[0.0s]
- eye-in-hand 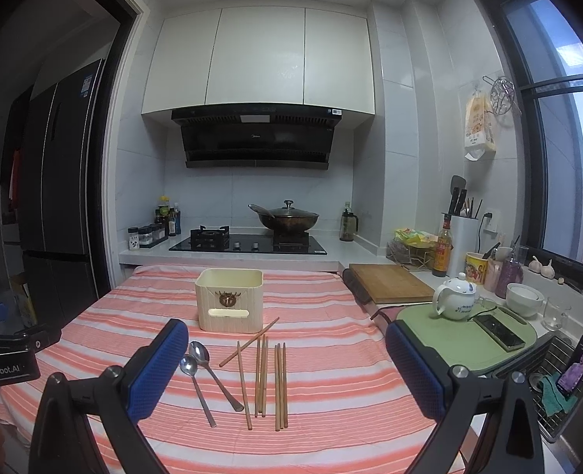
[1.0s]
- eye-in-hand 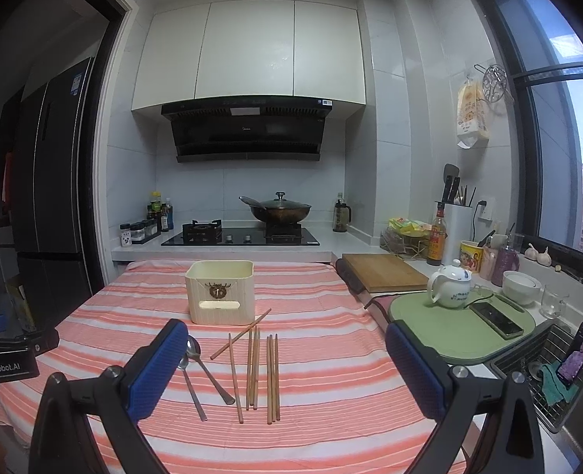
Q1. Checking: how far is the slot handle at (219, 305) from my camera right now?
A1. Its depth is about 0.518 m.

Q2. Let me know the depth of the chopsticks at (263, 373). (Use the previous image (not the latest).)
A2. Roughly 0.399 m from the viewpoint.

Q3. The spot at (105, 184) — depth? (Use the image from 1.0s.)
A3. I'd estimate 0.825 m.

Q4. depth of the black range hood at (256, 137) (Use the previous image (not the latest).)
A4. I'd estimate 1.270 m.

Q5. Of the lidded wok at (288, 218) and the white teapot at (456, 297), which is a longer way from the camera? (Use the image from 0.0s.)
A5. That would be the lidded wok.

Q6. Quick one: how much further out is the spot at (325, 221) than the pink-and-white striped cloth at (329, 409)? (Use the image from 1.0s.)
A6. I'd say 1.276 m.

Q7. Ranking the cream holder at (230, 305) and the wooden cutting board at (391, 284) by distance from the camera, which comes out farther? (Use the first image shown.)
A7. The wooden cutting board is further away.

